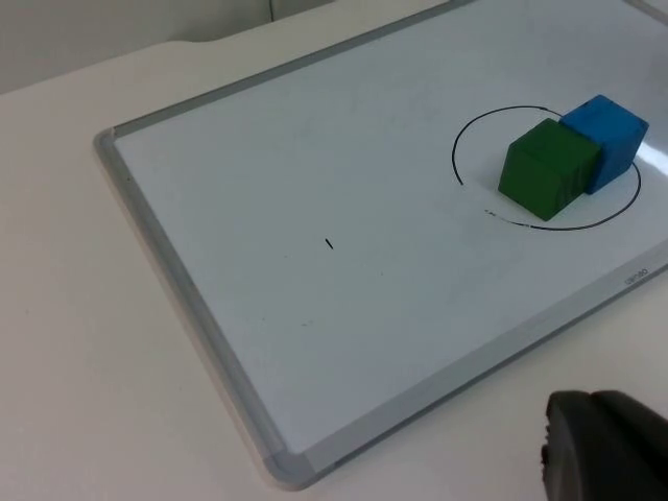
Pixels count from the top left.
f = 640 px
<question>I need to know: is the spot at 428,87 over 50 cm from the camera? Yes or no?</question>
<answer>Yes.</answer>
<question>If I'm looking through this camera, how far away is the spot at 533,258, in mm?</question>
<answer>488 mm.</answer>
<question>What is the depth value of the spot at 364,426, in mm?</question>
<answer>407 mm.</answer>
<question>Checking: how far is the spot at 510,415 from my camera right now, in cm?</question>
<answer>40.9 cm.</answer>
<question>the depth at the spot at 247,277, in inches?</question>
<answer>19.2 in.</answer>
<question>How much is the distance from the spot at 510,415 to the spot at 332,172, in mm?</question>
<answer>258 mm.</answer>
